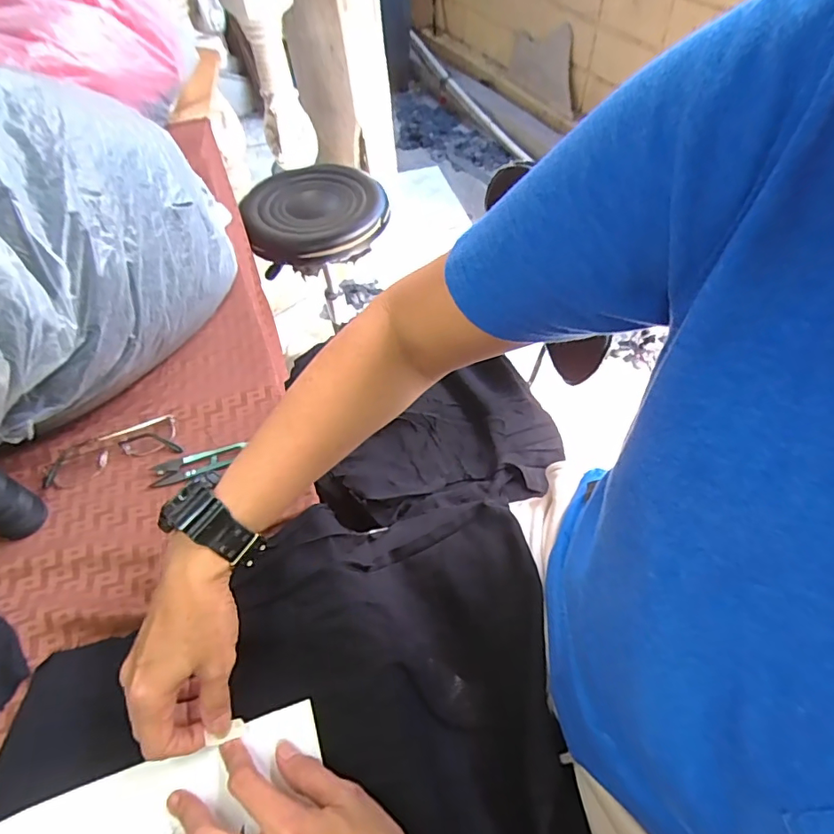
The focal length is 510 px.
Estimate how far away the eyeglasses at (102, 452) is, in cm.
51.8
